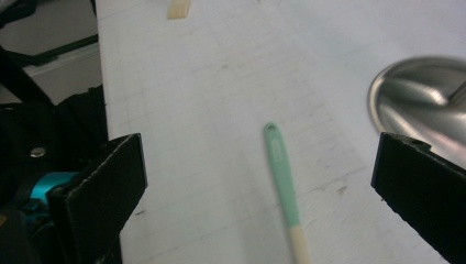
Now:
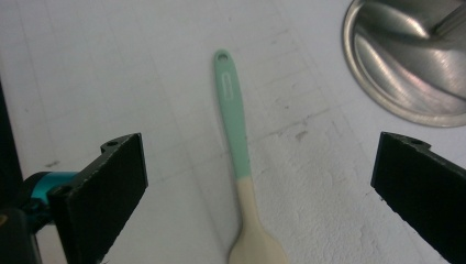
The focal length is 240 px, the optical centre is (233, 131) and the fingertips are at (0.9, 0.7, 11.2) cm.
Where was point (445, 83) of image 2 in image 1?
out of view
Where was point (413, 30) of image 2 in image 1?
[432, 99]
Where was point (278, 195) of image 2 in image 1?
[327, 244]
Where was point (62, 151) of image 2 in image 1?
[147, 202]
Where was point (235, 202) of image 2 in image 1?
[288, 249]
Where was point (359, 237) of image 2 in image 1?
out of view
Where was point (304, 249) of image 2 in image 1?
out of view
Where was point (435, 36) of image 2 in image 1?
[452, 103]
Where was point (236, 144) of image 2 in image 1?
[286, 197]
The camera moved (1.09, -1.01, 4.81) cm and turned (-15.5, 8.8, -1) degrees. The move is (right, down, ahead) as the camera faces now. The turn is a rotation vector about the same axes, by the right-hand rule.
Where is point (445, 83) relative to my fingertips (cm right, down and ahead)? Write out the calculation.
In image 1: out of view, so can't triangulate
Depth: about 18.9 cm
Right of the camera: about 16.9 cm
Down from the camera: about -3.9 cm
Offset = (right, down, depth) - fingertips = (16.9, -3.9, 18.9) - (0.9, 0.7, 11.2) = (16.0, -4.6, 7.7) cm
Would closing now pinch that exact spot? no
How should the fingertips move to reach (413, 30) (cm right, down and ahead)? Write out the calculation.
In image 1: (432, 99)
Lens distortion: small
Corrected for the turn = (432, 99) rotated by (15.5, -8.8, 1) degrees = (388, 39)
Parallax in x = 388 - 413 = -25 px
Pixels from centre = 388 - 233 = 155 px
Depth = (focal length * move right - pixels from centre * move ahead) / parallax = (240 * 1.09 - 155 * 4.81) / (-25) = (261.6 - 745.55) / (-25) = -483.95 / (-25) = 19.4 cm
Right of the camera: about 14.8 cm
Down from the camera: about -8.3 cm
Offset = (right, down, depth) - fingertips = (14.8, -8.3, 19.4) - (0.9, 0.7, 11.2) = (13.9, -9.0, 8.2) cm
Would closing now pinch that exact spot? no
